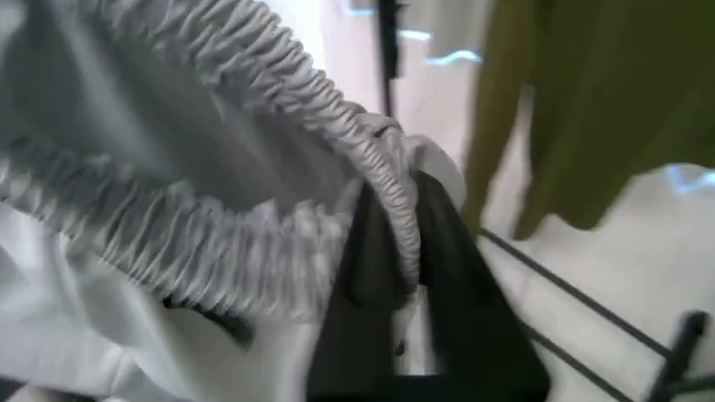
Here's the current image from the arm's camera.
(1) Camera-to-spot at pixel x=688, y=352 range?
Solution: 85.0 cm
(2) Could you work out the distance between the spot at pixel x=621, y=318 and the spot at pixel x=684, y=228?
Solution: 33.2 cm
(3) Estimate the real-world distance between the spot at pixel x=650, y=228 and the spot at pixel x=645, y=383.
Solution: 39.3 cm
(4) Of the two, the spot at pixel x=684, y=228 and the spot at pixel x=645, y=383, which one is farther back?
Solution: The spot at pixel x=684, y=228
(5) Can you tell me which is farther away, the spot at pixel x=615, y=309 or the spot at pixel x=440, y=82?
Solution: The spot at pixel x=440, y=82
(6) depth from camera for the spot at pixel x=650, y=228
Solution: 102.1 cm
